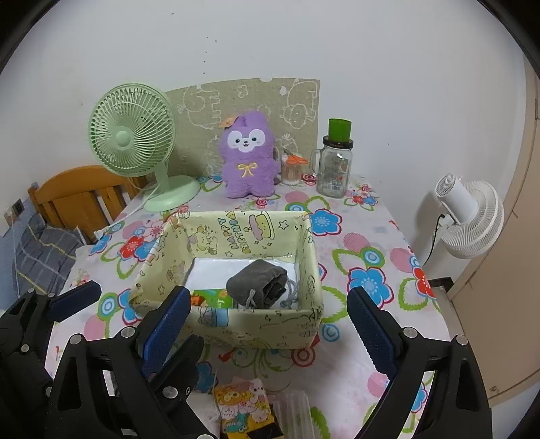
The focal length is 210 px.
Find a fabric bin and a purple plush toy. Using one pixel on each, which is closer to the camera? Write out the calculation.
Fabric bin: at (237, 233), depth ≈ 29.8 cm
Purple plush toy: at (246, 144), depth ≈ 45.7 cm
Depths: 29.8 < 45.7
Closer to the camera: fabric bin
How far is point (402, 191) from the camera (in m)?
0.615
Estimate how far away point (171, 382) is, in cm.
6.9
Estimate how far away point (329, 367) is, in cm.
20.3
